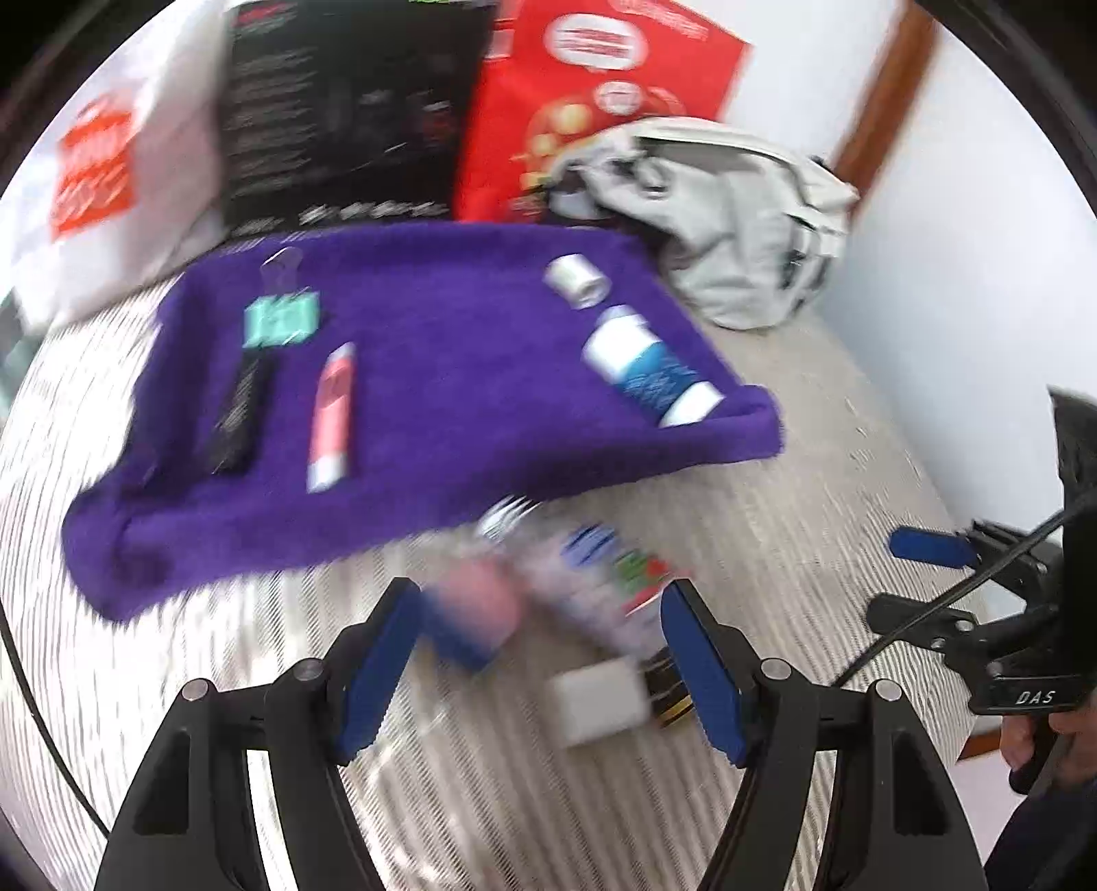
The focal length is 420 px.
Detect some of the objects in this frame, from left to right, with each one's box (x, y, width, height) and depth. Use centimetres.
purple towel: [62, 223, 718, 397], 22.0 cm
pink and white tube: [307, 343, 48, 150], 16.0 cm
clear plastic bottle: [477, 497, 196, 162], 13.3 cm
white bottle cap: [544, 254, 67, 55], 26.8 cm
gray bag: [547, 117, 310, 213], 25.3 cm
white bottle cap: [548, 658, 103, 88], 13.3 cm
white bottle cap: [582, 307, 78, 77], 22.6 cm
black and gold battery: [641, 648, 52, 79], 15.4 cm
white bottle cap: [659, 381, 65, 46], 21.1 cm

